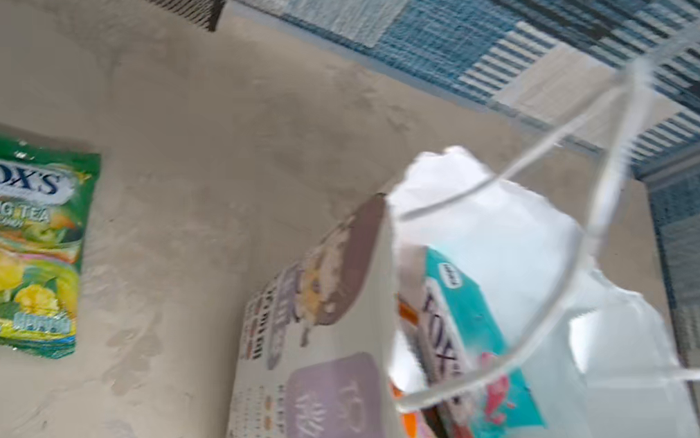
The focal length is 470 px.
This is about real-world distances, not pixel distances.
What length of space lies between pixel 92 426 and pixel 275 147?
0.322 meters

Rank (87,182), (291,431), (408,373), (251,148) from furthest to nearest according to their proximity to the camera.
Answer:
(251,148) > (87,182) > (291,431) > (408,373)

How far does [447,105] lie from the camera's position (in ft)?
2.314

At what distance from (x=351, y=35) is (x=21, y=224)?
47.5cm

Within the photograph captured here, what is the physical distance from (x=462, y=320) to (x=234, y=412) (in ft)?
0.581

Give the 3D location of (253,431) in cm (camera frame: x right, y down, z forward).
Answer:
(-6.5, 13.1, 28.9)

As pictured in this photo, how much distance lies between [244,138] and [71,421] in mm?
311

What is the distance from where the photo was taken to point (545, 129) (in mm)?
828

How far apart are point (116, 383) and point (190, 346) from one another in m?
0.070

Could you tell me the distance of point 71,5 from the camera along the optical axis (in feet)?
1.461

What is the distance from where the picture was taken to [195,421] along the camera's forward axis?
1.215ft

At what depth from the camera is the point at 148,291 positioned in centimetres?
38.7

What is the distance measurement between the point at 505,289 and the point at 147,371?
28.4cm

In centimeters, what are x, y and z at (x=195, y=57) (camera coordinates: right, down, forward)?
(-17.3, -16.5, 50.6)

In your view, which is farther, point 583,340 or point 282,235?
point 282,235

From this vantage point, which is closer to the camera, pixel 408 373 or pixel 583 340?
pixel 408 373

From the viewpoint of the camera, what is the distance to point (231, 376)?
402 millimetres

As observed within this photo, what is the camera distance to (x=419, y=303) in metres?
0.327

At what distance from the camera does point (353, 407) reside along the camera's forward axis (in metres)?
0.210

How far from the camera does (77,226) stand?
0.352 meters

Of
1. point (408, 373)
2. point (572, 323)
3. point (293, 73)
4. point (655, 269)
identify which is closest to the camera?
point (408, 373)

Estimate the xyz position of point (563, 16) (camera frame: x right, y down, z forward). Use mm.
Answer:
(247, -225, 664)

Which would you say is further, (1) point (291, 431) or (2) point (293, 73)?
(2) point (293, 73)
